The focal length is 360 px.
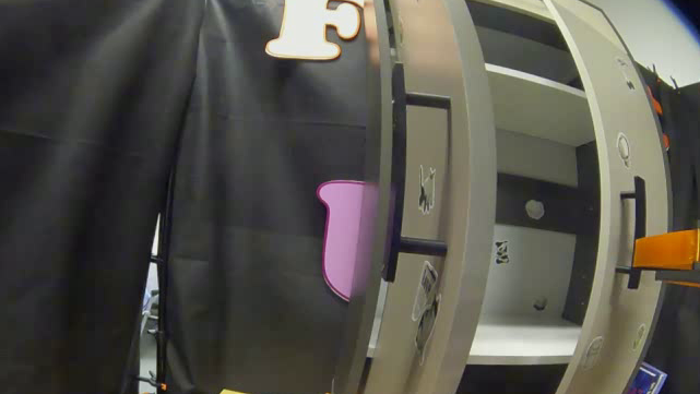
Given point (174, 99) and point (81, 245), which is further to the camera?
point (174, 99)

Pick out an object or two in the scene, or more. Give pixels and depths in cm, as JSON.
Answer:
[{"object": "cabinet", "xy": [528, 177], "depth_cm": 71.4}]

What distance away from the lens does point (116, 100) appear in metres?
0.500

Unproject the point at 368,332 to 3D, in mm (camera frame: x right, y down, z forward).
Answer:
(29, 178, 387)

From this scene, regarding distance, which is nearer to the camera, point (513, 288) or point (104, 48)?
point (104, 48)

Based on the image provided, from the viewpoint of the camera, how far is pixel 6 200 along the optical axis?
0.978 feet

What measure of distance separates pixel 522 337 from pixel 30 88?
855 mm

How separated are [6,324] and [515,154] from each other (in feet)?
3.275

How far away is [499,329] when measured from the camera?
517mm

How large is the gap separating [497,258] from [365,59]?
0.587 m

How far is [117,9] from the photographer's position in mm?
478

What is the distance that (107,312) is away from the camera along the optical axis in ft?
1.611

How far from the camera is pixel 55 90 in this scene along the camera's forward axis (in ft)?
1.227

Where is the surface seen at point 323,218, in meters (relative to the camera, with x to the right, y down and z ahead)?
(-0.058, 0.055, 0.773)

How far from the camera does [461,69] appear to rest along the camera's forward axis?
17.6cm

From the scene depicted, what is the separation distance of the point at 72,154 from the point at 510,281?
86.7 cm

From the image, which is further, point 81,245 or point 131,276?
point 131,276

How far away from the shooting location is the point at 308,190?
77.9 centimetres
